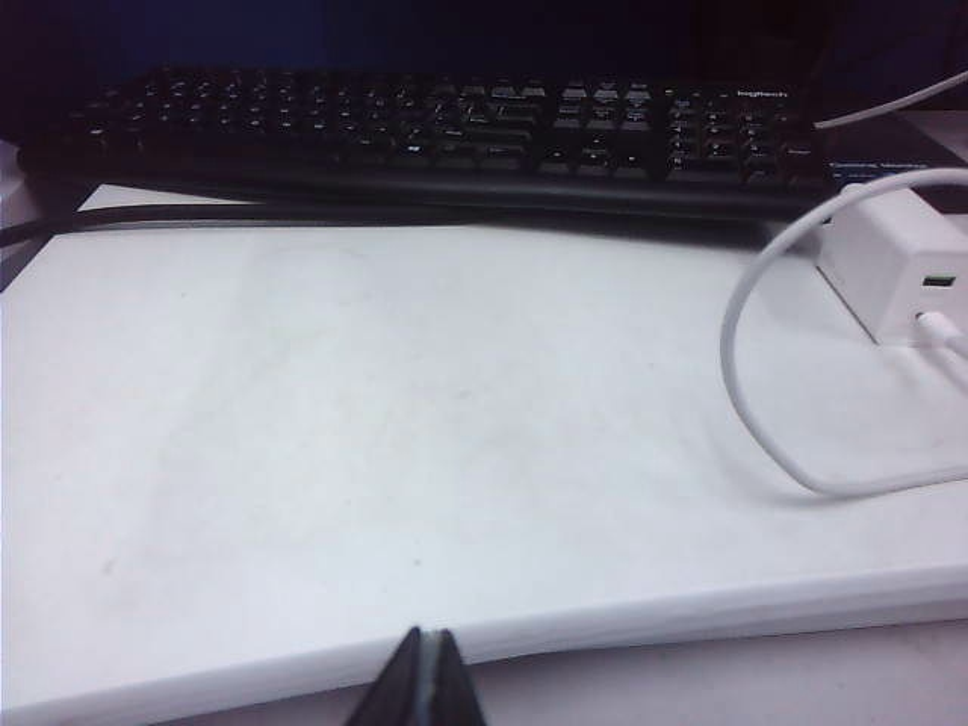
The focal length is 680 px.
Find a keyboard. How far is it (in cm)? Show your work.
Location: (566, 144)
Endpoints: (51, 125), (821, 153)
Span in pixels = sqrt((821 - 51)**2 + (153 - 125)**2) = 771 px
Real span ~ 44.1 cm
Depth = focal length * real span / span in pixels = 680 * 44.1 / 771 = 38.9 cm
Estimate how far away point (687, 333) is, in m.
0.29
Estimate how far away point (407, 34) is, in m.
0.52
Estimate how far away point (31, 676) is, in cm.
16.3
